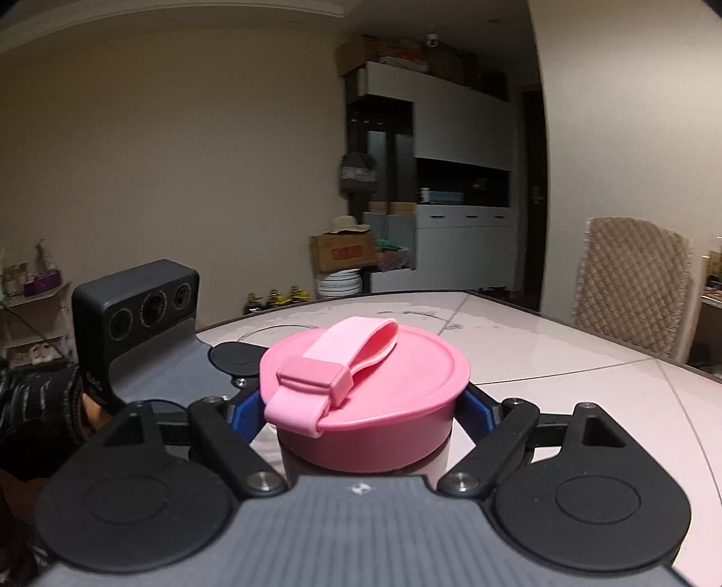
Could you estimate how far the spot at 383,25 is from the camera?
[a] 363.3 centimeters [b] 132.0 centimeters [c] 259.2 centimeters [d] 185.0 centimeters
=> [d] 185.0 centimeters
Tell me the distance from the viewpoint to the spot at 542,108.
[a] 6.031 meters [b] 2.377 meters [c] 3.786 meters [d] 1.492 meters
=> [b] 2.377 meters
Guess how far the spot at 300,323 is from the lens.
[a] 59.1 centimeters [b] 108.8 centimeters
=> [a] 59.1 centimeters
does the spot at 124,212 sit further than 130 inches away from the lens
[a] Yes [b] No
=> [b] No
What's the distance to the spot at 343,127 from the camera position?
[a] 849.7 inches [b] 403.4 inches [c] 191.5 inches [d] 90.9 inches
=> [d] 90.9 inches
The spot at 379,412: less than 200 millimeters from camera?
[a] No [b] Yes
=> [b] Yes
